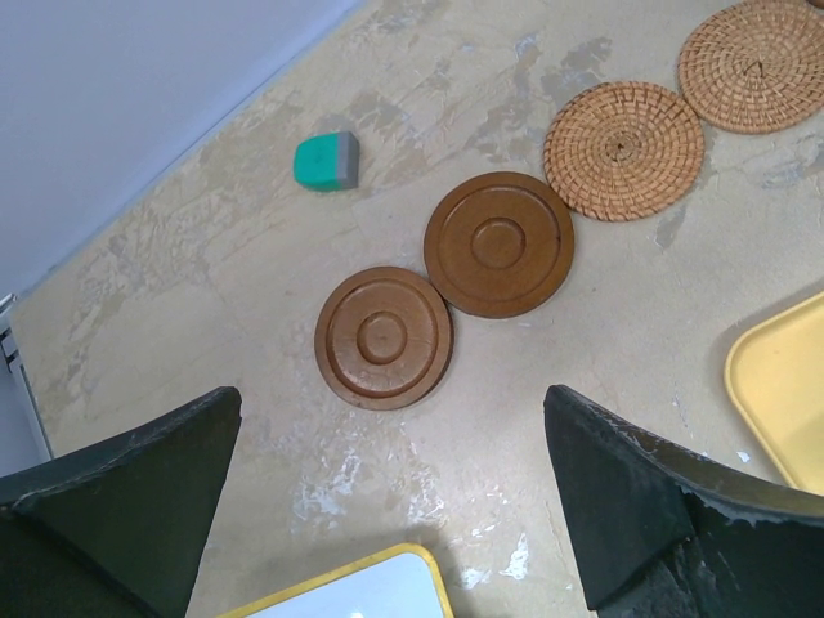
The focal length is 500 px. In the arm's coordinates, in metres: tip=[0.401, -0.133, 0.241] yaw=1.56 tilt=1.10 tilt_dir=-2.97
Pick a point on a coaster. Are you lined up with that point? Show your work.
Coaster: at (498, 243)
Going straight down, the gripper lands at: (504, 419)
Gap right in the image ~ 0.003 m
Gap up in the image ~ 0.125 m
Image right, in the arm's axes = (cos(yaw), sin(yaw)) = (cos(1.56), sin(1.56)) = (0.011, 1.000)
Image up, in the arm's axes = (-sin(yaw), cos(yaw)) = (-1.000, 0.011)
Move = gap right * image right + gap up * image up = 0.003 * (0.011, 1.000) + 0.125 * (-1.000, 0.011) = (-0.125, 0.004) m
New position = tip + move = (0.401, -0.133) + (-0.125, 0.004) = (0.276, -0.129) m
Distance to move = sqrt((-0.125)**2 + 0.004**2) = 0.125 m
Lined up (within 0.02 m)? 0.125 >= 0.02, so no
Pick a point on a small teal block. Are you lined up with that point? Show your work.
Small teal block: at (327, 160)
Going straight down, the gripper lands at: (504, 419)
Gap right in the image ~ -0.131 m
Gap up in the image ~ 0.206 m
Image right, in the arm's axes = (cos(yaw), sin(yaw)) = (cos(1.56), sin(1.56)) = (0.011, 1.000)
Image up, in the arm's axes = (-sin(yaw), cos(yaw)) = (-1.000, 0.011)
Move = gap right * image right + gap up * image up = -0.131 * (0.011, 1.000) + 0.206 * (-1.000, 0.011) = (-0.207, -0.129) m
New position = tip + move = (0.401, -0.133) + (-0.207, -0.129) = (0.194, -0.262) m
Distance to move = sqrt((-0.207)**2 + (-0.129)**2) = 0.244 m
Lined up (within 0.02 m)? 0.244 >= 0.02, so no
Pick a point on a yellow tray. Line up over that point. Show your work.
Yellow tray: at (774, 372)
Going straight down, the gripper lands at: (504, 419)
Gap right in the image ~ 0.167 m
Gap up in the image ~ 0.026 m
Image right, in the arm's axes = (cos(yaw), sin(yaw)) = (cos(1.56), sin(1.56)) = (0.011, 1.000)
Image up, in the arm's axes = (-sin(yaw), cos(yaw)) = (-1.000, 0.011)
Move = gap right * image right + gap up * image up = 0.167 * (0.011, 1.000) + 0.026 * (-1.000, 0.011) = (-0.024, 0.167) m
New position = tip + move = (0.401, -0.133) + (-0.024, 0.167) = (0.377, 0.034) m
Distance to move = sqrt((-0.024)**2 + 0.167**2) = 0.169 m
Lined up to begin with (within 0.02 m)? 0.169 >= 0.02, so no
